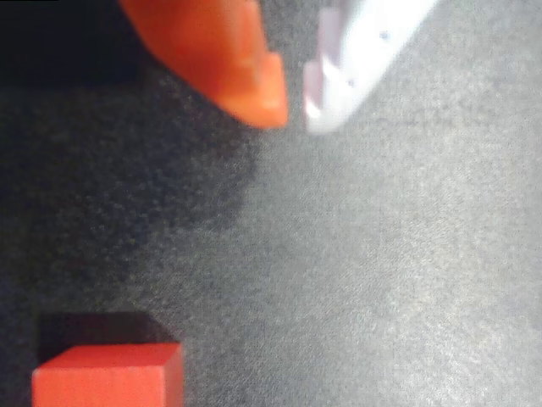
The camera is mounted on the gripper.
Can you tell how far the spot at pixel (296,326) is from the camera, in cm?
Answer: 12.8 cm
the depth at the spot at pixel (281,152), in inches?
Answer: 5.0 in
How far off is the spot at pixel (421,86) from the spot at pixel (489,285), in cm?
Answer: 5.0 cm
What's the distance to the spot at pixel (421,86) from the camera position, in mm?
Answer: 129 mm
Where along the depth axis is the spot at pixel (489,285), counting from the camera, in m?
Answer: 0.130 m
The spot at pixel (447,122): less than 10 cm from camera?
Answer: no
